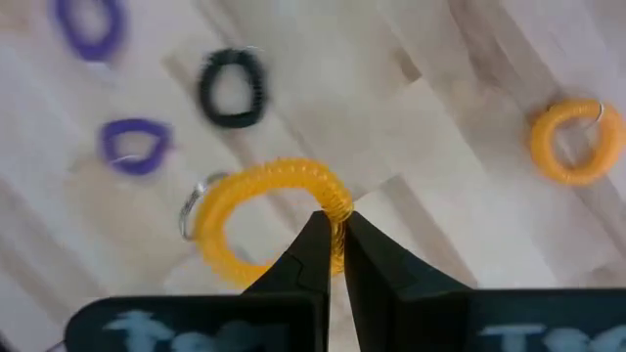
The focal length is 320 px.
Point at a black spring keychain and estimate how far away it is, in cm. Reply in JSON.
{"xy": [229, 57], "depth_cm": 20.8}
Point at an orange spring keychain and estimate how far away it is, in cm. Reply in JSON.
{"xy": [588, 109], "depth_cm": 18.4}
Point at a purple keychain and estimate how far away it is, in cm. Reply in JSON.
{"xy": [138, 167], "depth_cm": 24.0}
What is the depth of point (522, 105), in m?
0.191
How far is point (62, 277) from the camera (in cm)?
28.1
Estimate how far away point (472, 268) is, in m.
0.223
